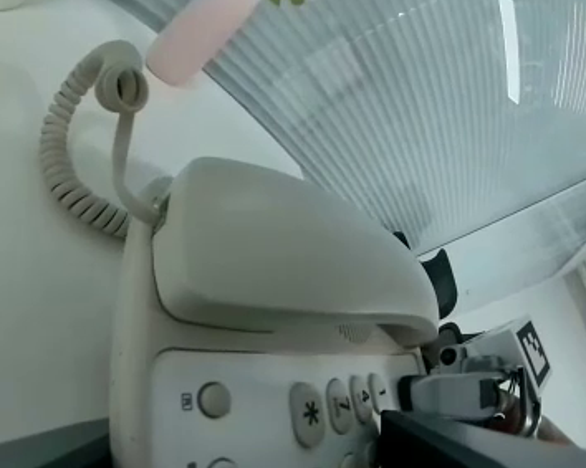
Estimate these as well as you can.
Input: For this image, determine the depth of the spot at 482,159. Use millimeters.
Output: 677 millimetres.
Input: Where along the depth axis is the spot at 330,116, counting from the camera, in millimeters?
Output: 522 millimetres.
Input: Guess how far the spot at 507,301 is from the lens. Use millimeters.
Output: 2317 millimetres.
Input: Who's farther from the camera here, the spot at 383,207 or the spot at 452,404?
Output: The spot at 383,207.
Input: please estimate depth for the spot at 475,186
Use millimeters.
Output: 772 millimetres.
